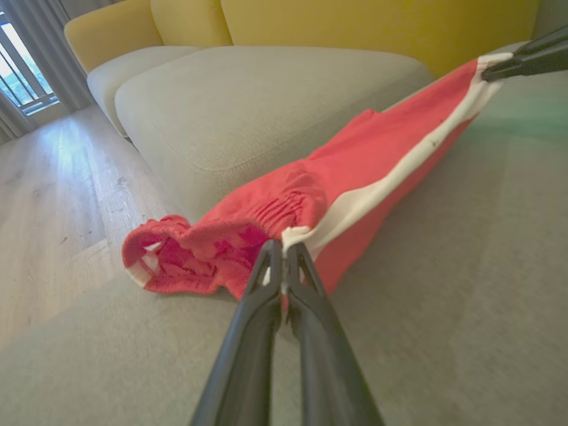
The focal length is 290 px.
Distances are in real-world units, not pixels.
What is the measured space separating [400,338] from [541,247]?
10.3 centimetres

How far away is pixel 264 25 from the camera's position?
1114 millimetres

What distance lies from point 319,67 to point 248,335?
2.190 ft

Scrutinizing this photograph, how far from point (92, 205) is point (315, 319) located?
1.392 m

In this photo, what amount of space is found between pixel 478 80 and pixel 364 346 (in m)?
0.250

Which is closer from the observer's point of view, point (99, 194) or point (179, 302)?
point (179, 302)

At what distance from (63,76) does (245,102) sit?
311.3cm

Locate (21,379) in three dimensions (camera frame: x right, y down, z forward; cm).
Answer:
(-19.6, 12.4, 20.0)

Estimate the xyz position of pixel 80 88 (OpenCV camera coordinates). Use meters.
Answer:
(-1.979, -1.213, 2.788)

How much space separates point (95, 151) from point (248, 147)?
167.8 centimetres

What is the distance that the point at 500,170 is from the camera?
224 millimetres

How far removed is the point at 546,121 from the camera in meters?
0.260

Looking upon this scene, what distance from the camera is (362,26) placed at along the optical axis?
29.75 inches

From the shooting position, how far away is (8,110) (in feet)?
8.328

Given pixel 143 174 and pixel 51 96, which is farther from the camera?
pixel 51 96

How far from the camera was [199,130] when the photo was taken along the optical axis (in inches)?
21.41

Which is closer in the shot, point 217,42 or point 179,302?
point 179,302

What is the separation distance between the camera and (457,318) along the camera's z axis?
0.148m

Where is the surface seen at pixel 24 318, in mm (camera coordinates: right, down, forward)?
(-737, 299, 778)

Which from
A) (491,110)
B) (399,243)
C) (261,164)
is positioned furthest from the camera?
(261,164)

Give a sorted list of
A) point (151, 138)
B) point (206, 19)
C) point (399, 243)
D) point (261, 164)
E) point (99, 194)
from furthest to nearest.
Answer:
point (206, 19)
point (99, 194)
point (151, 138)
point (261, 164)
point (399, 243)

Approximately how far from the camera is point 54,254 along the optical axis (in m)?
0.990

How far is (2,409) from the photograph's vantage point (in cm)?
18.2
